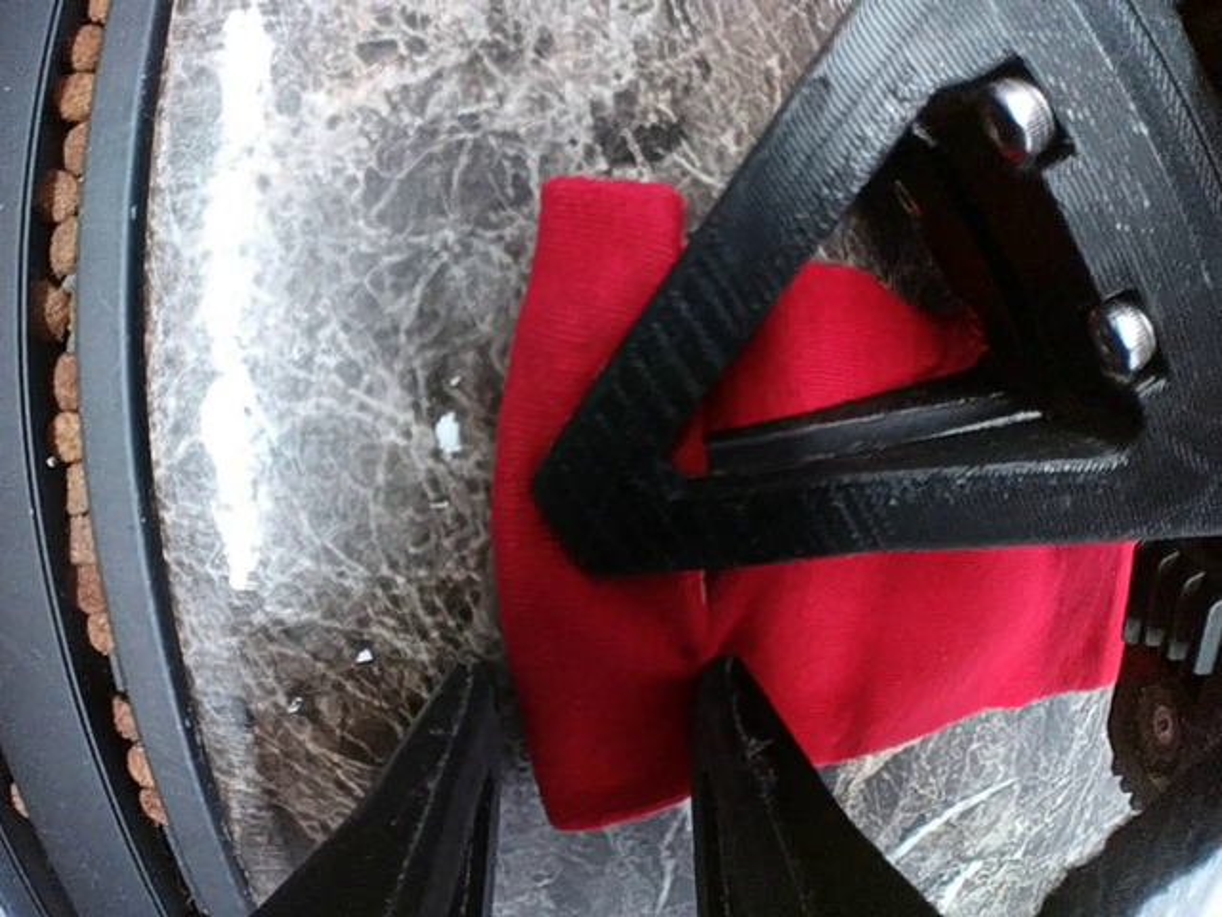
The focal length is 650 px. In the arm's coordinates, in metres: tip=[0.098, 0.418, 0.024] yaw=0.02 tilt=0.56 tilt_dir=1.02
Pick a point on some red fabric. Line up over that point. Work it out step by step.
Red fabric: at (871, 650)
Where the gripper would land: (591, 679)
Offset right in the picture: about 0.046 m
Offset up in the picture: about -0.003 m
Picture right, in the arm's axes = (cos(yaw), sin(yaw)) = (cos(0.02), sin(0.02)) = (1.000, 0.020)
Picture up, in the arm's axes = (-sin(yaw), cos(yaw)) = (-0.020, 1.000)
Move = offset right * picture right + offset up * picture up = 0.046 * (1.000, 0.020) + (-0.003) * (-0.020, 1.000) = (0.046, -0.002) m
Target = tip + move = (0.098, 0.418) + (0.046, -0.002) = (0.144, 0.416) m
Length of the move = sqrt(0.046^2 + (-0.002)^2) = 0.046 m
Lined up before moving (within 0.02 m)? 0.046 >= 0.02, so no
